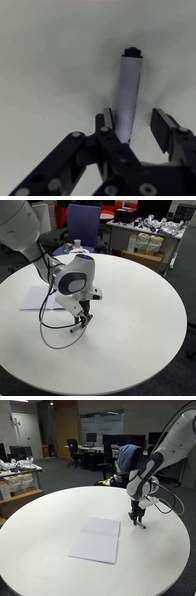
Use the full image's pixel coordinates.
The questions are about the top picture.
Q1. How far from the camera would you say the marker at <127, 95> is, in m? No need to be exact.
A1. The marker at <127, 95> sits about 0.15 m away.

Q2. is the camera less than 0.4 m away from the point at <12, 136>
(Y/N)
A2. Y.

